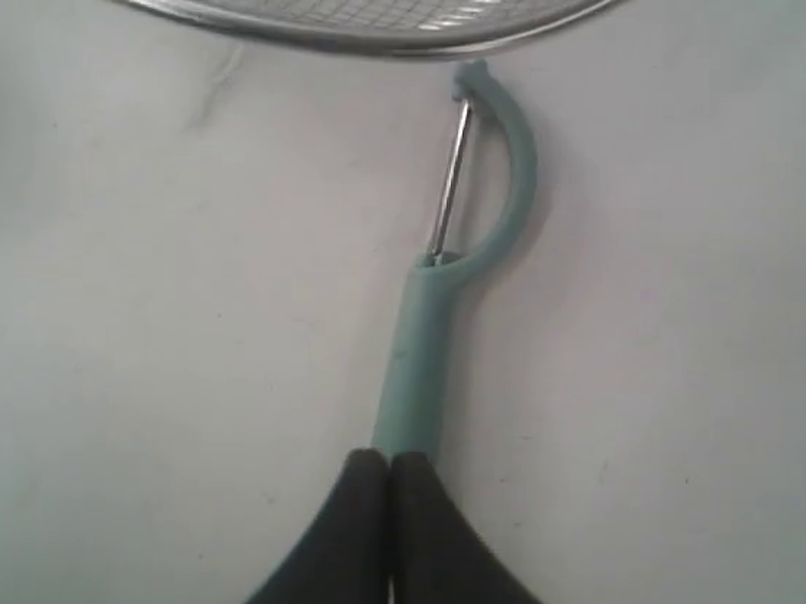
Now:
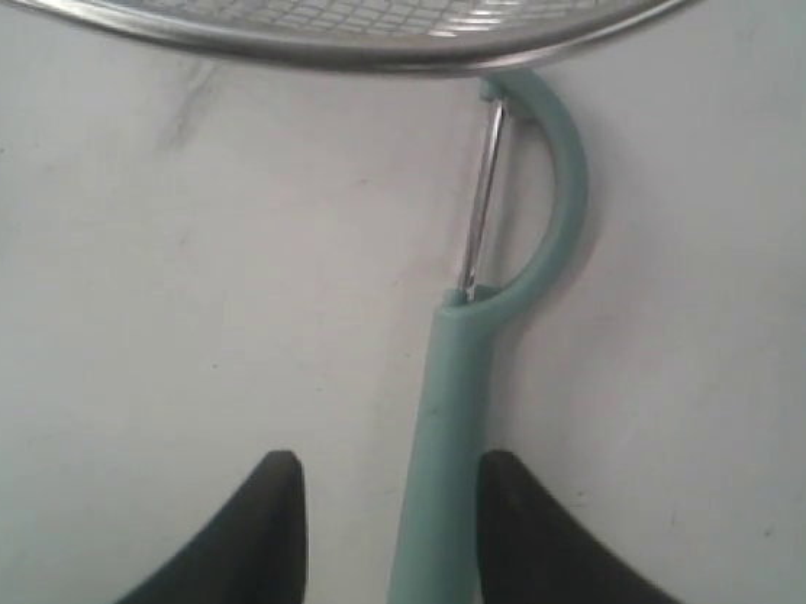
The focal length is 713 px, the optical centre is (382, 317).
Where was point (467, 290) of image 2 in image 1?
[436, 256]
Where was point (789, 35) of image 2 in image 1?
[702, 57]
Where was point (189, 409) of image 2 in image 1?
[195, 353]
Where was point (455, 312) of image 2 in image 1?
[424, 270]
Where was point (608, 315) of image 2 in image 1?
[553, 283]
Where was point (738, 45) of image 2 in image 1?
[661, 64]
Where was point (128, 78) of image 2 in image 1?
[164, 71]
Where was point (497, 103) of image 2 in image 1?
[465, 102]
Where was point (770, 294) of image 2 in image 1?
[687, 270]
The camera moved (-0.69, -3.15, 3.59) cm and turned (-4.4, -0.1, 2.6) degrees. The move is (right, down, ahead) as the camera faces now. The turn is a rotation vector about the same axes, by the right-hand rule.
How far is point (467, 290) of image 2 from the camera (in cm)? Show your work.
In image 1: (436, 256)
Lens distortion: small
Corrected for the turn = (436, 256) rotated by (4.4, 0.1, -2.6) degrees = (434, 198)
Disparity in y = 198 - 290 = -92 px
Pixels from centre = 198 - 317 = -119 px
Depth = (focal length * move down - pixels from centre * move ahead) / disparity = (713 * (-3.15) - (-119) * 3.59) / (-92) = (-2245.95 - (-427.21)) / (-92) = -1818.74 / (-92) = 19.8 cm
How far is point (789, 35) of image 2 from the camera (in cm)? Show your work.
In image 1: (702, 57)
Lens distortion: small
Corrected for the turn = (702, 57) rotated by (4.4, 0.1, -2.6) degrees = (700, -22)
Disparity in x = 700 - 789 = -89 px
Pixels from centre = 700 - 382 = 318 px
Depth = (focal length * move right - pixels from centre * move ahead) / disparity = (713 * (-0.69) - 318 * 3.59) / (-89) = (-491.97 - 1141.62) / (-89) = -1633.59 / (-89) = 18.4 cm
